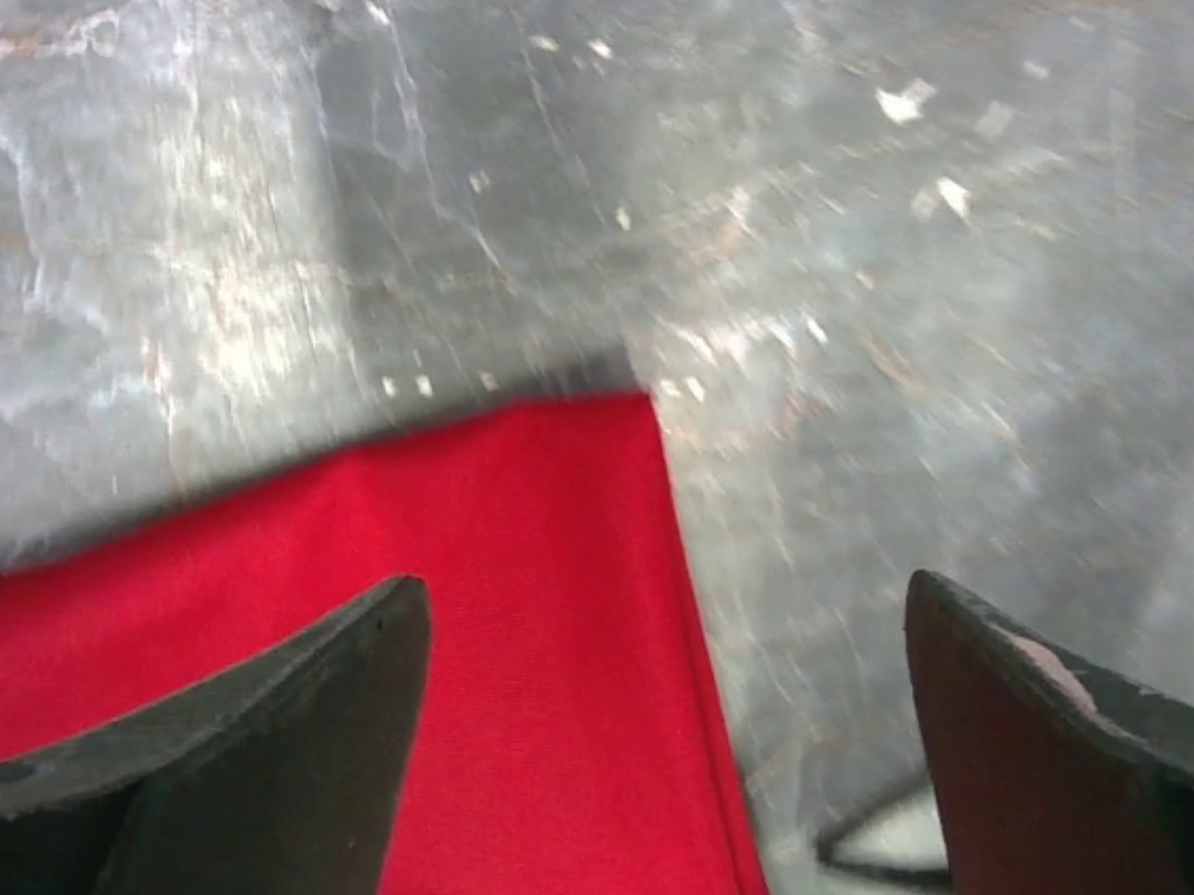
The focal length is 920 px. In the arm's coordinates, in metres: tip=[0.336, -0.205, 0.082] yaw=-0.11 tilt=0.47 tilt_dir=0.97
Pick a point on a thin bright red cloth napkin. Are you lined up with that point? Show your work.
Thin bright red cloth napkin: at (570, 857)
Going straight down, the gripper lands at: (593, 429)
Error right in the image ~ -0.013 m
Error up in the image ~ -0.131 m
Image right, in the arm's axes = (cos(yaw), sin(yaw)) = (cos(-0.11), sin(-0.11)) = (0.994, -0.110)
Image up, in the arm's axes = (-sin(yaw), cos(yaw)) = (0.110, 0.994)
Move = error right * image right + error up * image up = -0.013 * (0.994, -0.110) + (-0.131) * (0.110, 0.994) = (-0.027, -0.129) m
Goal = tip + move = (0.336, -0.205) + (-0.027, -0.129) = (0.309, -0.334) m
Distance to move = sqrt((-0.027)**2 + (-0.129)**2) = 0.132 m
Lined up (within 0.02 m)? 0.132 >= 0.02, so no
